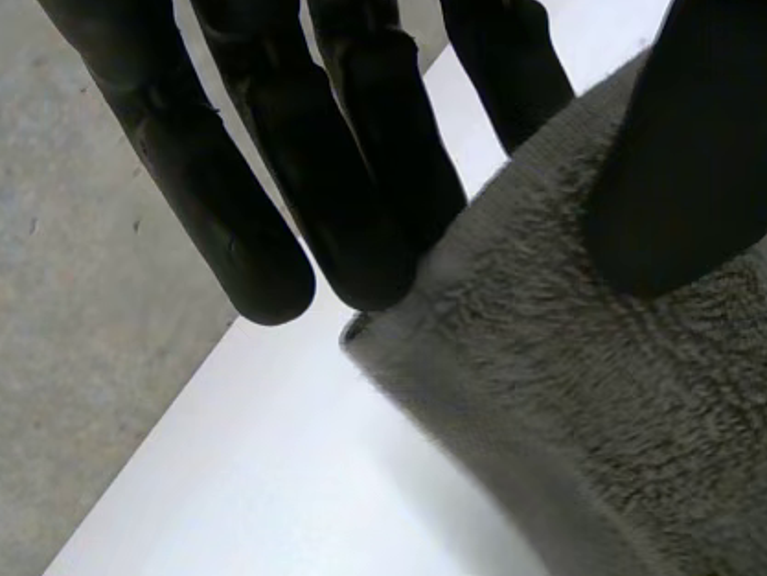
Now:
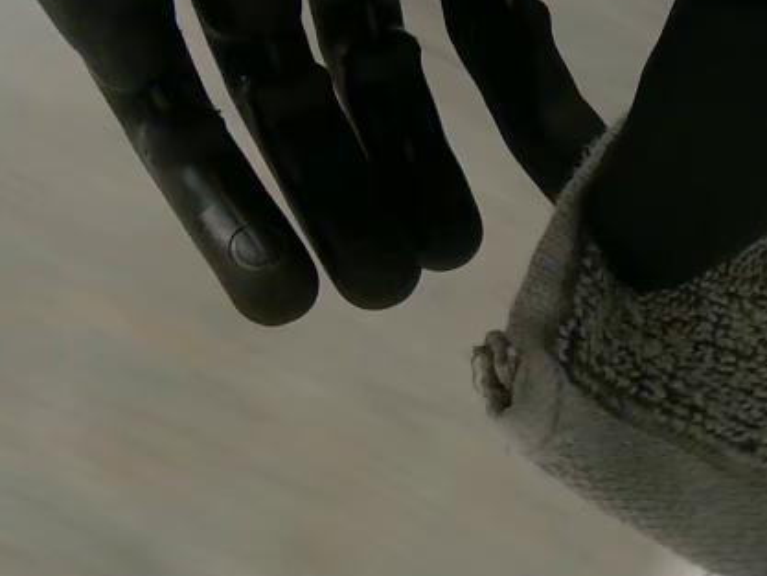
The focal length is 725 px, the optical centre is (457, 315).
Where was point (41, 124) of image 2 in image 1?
out of view
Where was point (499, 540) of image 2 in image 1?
out of view
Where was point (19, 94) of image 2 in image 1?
out of view
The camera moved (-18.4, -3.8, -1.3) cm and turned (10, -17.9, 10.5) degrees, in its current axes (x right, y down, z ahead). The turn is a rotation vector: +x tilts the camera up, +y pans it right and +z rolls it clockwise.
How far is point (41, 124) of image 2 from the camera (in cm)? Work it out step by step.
Match in image 1: out of view, so can't triangulate
Depth by eye ~ 50.3 cm
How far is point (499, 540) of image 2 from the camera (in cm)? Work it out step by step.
Match in image 1: out of view, so can't triangulate
Depth by eye ~ 55.2 cm
